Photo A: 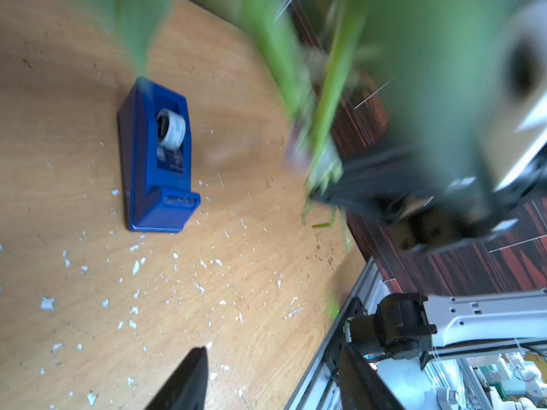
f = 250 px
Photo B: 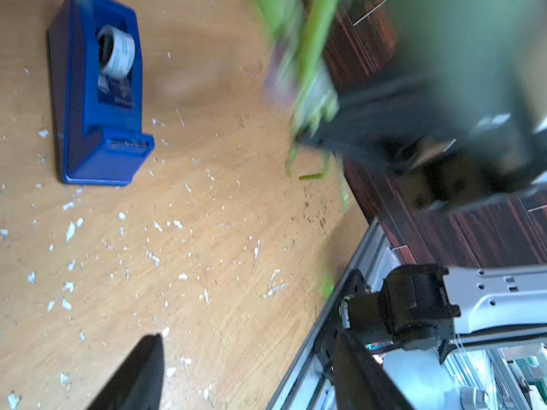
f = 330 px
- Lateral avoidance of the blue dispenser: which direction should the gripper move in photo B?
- right
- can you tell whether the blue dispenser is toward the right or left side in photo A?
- left
